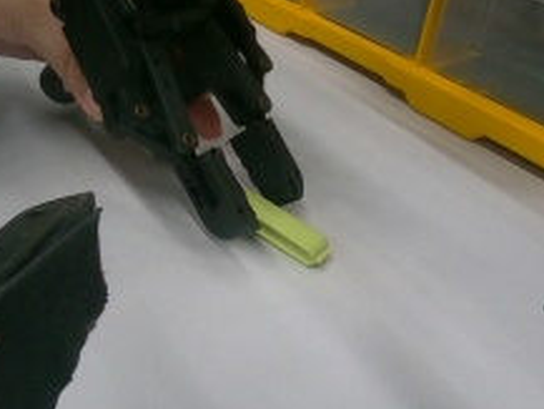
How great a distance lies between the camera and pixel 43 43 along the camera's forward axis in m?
0.241

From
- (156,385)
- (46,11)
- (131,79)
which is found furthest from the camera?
(46,11)

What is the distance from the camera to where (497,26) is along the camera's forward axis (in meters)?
0.314

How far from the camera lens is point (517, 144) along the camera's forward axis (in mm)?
315

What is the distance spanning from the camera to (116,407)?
0.586 feet

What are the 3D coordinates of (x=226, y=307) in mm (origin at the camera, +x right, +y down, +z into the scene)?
(-18, 40, 216)

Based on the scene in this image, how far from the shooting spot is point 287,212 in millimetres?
269

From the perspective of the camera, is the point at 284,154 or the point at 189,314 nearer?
the point at 189,314

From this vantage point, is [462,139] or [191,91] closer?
[191,91]

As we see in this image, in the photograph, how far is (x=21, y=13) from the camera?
0.777 feet

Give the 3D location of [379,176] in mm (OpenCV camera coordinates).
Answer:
(59, -15, 301)

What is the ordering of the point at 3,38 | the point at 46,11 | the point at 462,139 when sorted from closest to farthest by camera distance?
the point at 46,11 → the point at 3,38 → the point at 462,139

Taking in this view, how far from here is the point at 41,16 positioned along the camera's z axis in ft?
0.765

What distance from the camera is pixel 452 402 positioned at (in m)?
0.192

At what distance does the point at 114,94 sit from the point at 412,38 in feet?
0.757

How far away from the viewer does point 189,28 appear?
0.238 metres

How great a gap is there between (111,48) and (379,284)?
0.476 ft

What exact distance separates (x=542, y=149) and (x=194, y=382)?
0.763 feet

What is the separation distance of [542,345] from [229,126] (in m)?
0.166

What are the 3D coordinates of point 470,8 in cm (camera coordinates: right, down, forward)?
(11.9, -11.8, 32.4)

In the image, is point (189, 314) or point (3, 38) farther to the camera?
point (3, 38)

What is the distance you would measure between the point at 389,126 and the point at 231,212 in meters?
0.162

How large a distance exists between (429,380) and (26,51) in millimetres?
233
